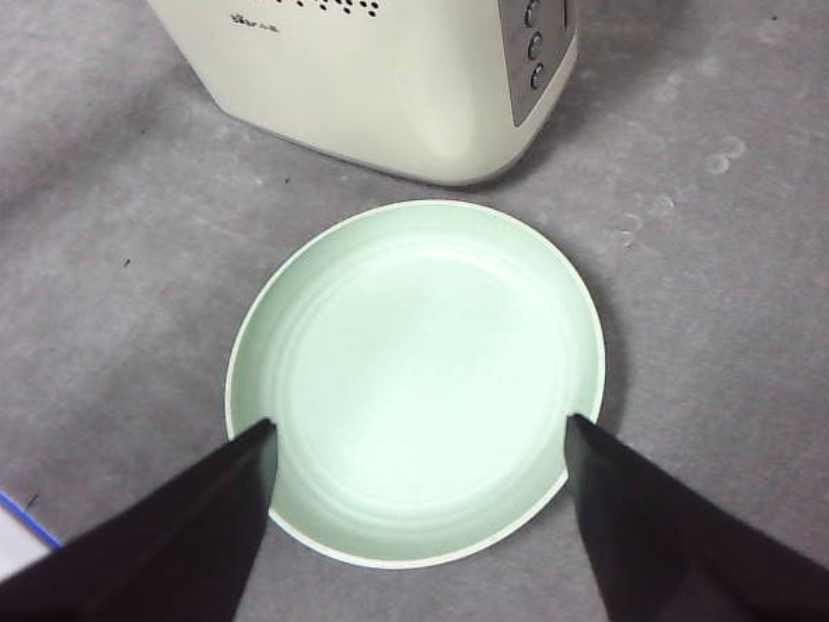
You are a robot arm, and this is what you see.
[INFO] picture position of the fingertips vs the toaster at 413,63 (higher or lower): lower
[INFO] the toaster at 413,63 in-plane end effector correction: 3 mm to the left and 61 mm up
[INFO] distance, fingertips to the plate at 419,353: 233 mm
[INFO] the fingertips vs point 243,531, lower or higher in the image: higher
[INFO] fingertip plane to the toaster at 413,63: 220 mm
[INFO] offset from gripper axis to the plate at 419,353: 1 mm to the left and 93 mm down
